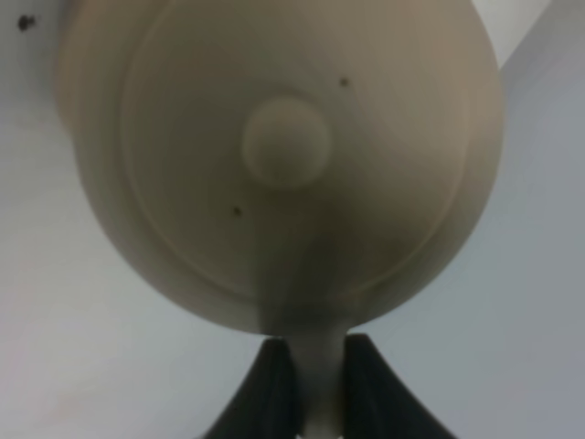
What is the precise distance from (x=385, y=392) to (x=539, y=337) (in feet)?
1.27

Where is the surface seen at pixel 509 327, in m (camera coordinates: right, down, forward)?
(0.161, 0.077, 0.408)

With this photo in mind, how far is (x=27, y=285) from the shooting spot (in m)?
0.25

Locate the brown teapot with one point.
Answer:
(284, 155)

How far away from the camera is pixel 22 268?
0.24 meters

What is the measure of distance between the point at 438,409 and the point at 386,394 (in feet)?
1.28

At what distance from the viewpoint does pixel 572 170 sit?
1.213 ft

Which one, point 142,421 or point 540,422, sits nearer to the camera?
point 142,421

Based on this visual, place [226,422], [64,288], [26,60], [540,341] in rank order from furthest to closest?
[540,341] > [64,288] > [26,60] > [226,422]

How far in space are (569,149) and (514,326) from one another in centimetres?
13.4

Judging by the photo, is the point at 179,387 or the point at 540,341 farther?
the point at 540,341

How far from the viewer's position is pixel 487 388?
1.472ft

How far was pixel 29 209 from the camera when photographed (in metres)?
0.22

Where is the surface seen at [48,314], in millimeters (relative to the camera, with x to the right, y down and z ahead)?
(-114, 43, 263)

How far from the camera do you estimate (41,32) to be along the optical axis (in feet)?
0.56

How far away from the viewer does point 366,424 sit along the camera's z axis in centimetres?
8.5

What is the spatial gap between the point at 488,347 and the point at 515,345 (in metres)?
0.03

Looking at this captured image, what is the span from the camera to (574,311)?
0.43 meters
